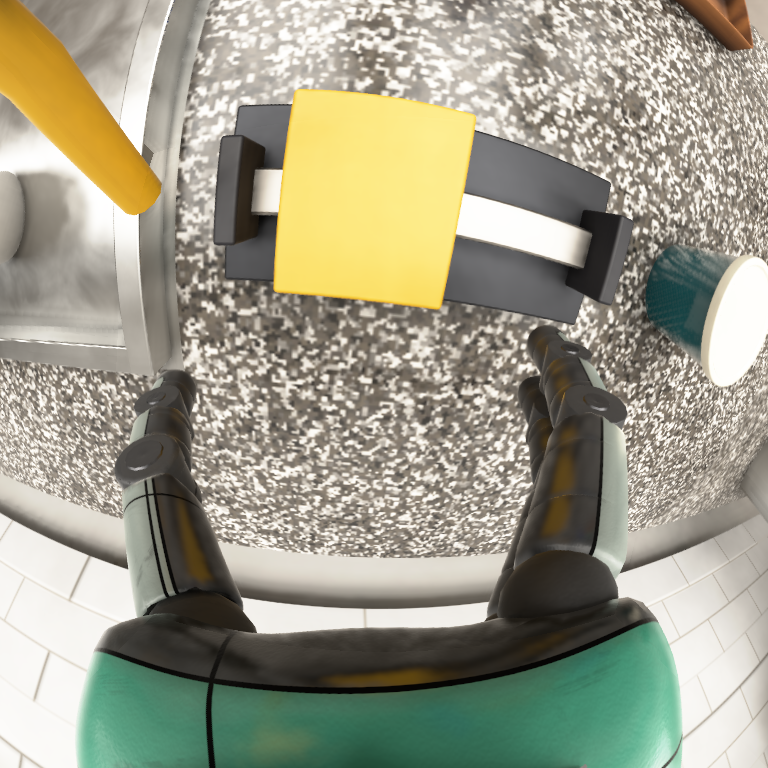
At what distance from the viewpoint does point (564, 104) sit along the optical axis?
15.1 cm

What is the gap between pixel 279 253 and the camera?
122 mm

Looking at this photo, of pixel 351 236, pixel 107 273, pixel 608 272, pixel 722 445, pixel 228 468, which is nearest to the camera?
pixel 351 236

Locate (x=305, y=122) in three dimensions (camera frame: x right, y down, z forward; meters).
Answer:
(-0.029, -0.096, 0.097)

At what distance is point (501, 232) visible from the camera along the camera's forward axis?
154 mm

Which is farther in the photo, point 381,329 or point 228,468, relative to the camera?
point 228,468

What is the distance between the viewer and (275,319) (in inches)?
8.60

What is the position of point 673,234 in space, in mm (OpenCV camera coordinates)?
(245, -126, 195)

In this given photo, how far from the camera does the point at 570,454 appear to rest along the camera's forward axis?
0.191 ft

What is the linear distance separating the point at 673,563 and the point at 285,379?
81.7cm

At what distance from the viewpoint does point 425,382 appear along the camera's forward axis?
0.250m

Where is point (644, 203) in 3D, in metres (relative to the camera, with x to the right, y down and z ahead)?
(0.202, -0.140, 0.184)

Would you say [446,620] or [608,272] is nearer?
[608,272]

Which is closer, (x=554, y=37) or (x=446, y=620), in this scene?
(x=554, y=37)

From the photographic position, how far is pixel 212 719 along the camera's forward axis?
0.057 ft

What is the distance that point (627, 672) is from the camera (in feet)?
0.063

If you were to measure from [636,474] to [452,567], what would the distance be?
0.344m

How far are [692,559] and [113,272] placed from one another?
104.7cm

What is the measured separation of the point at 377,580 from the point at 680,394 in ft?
1.664

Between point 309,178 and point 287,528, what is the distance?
0.326m

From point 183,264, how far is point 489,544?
0.421 metres

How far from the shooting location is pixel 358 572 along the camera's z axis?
1.643 ft

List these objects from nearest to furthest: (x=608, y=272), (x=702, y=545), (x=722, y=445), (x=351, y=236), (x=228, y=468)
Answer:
(x=351, y=236)
(x=608, y=272)
(x=228, y=468)
(x=722, y=445)
(x=702, y=545)
